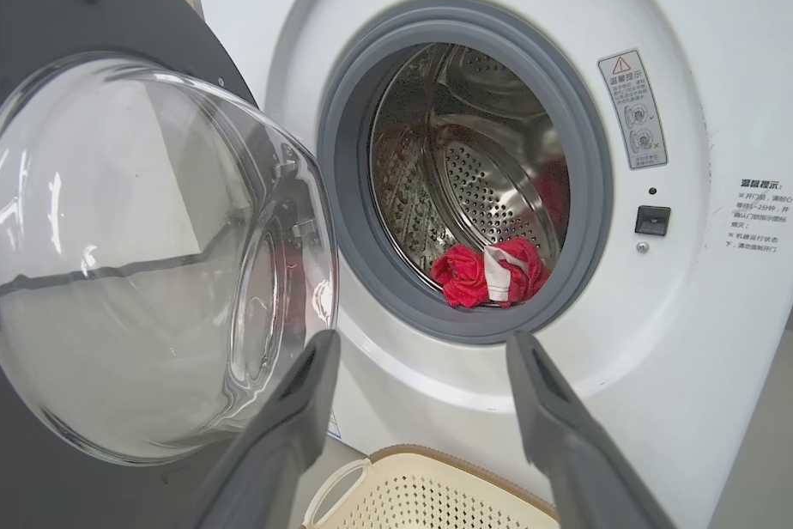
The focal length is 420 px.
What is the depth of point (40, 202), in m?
0.216
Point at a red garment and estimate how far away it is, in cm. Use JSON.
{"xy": [457, 267], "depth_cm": 55.3}
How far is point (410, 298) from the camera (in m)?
0.561
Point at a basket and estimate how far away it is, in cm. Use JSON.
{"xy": [431, 522], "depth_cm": 62.5}
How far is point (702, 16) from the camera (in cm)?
24.6
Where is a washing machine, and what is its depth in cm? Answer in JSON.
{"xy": [656, 82], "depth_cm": 28.9}
